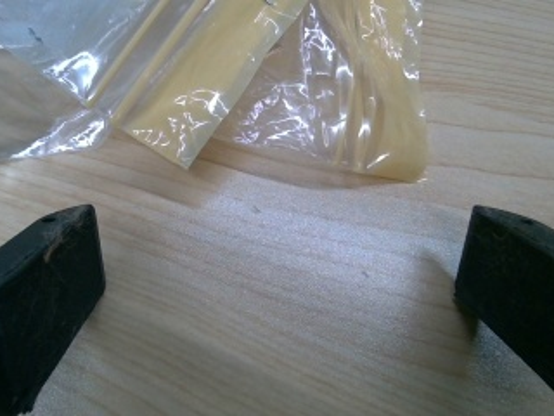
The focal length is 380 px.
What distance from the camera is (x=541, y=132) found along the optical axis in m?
0.125

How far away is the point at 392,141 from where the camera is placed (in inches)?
4.42

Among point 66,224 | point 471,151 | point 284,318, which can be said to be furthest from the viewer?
point 471,151

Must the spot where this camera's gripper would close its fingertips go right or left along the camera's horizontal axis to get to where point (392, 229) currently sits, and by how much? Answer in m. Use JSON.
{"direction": "right", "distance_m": 0.031}

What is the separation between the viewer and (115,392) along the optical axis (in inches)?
3.28

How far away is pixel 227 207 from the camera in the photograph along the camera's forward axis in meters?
0.106

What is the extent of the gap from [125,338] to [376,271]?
0.066m

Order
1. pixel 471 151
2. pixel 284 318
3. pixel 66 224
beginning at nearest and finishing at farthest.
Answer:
pixel 66 224 < pixel 284 318 < pixel 471 151

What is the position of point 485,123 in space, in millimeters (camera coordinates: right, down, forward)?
(66, -27, 125)

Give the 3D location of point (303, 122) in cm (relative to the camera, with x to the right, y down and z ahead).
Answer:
(0.8, -2.6, 11.7)

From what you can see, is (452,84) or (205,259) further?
(452,84)

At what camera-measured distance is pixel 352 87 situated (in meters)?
0.118

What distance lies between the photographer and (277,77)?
0.120m

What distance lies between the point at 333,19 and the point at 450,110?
0.048 m

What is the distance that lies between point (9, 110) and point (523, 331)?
14.8 cm

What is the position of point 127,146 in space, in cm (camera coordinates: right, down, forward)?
(-4.6, -1.9, 11.2)

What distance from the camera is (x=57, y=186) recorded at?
0.105m

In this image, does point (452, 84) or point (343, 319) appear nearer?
point (343, 319)

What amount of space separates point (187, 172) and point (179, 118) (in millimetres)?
19

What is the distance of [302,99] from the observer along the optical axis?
0.118m

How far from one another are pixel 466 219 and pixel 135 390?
0.097 m

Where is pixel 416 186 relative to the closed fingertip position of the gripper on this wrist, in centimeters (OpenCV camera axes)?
(4.0, -1.3, 0.0)

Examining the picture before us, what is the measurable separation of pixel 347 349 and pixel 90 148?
0.301ft

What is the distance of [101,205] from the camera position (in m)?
0.103

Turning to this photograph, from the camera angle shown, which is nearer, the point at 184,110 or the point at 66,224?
the point at 66,224

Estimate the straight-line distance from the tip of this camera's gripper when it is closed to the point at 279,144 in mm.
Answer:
26

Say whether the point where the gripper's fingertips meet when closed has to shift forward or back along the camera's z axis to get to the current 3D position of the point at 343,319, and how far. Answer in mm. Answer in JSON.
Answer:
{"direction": "back", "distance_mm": 18}
